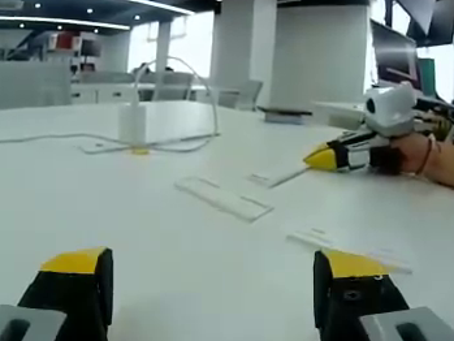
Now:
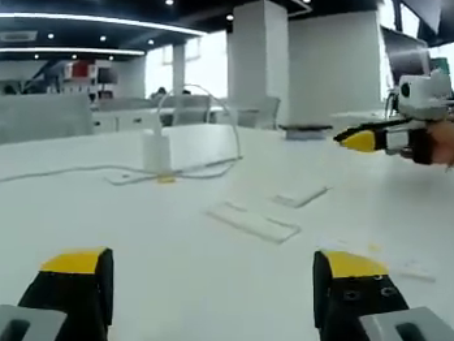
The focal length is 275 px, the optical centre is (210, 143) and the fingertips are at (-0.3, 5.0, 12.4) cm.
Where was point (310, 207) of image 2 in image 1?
[284, 188]
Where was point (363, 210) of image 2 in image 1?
[339, 196]
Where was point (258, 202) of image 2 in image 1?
[233, 180]
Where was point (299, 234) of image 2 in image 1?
[272, 213]
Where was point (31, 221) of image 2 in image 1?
[3, 188]
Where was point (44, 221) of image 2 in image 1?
[16, 188]
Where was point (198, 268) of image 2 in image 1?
[167, 242]
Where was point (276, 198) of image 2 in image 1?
[251, 177]
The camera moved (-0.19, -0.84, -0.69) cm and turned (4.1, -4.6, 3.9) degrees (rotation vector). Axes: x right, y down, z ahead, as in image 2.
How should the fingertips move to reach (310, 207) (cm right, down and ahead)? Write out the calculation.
In image 1: (284, 188)
Lens distortion: small
Without the rotation = (284, 188) rotated by (-4.1, 4.6, -3.9) degrees = (313, 204)
Shift in x = 313 - 310 = 3 px, too small to triangulate
Depth ≈ 31.5 cm
Right of the camera ≈ 12.2 cm
Down from the camera ≈ 7.8 cm
From the fingertips = (right, down, depth) - fingertips = (12.2, 7.8, 31.5) - (-0.3, 5.0, 12.4) = (12.5, 2.8, 19.1) cm
Would closing now pinch that exact spot? no
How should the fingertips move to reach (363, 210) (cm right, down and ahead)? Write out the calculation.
In image 1: (339, 196)
Lens distortion: too large to triangulate
Depth ≈ 29.3 cm
Right of the camera ≈ 18.7 cm
Down from the camera ≈ 8.2 cm
From the fingertips = (right, down, depth) - fingertips = (18.7, 8.2, 29.3) - (-0.3, 5.0, 12.4) = (19.0, 3.2, 16.9) cm
Would closing now pinch that exact spot? no
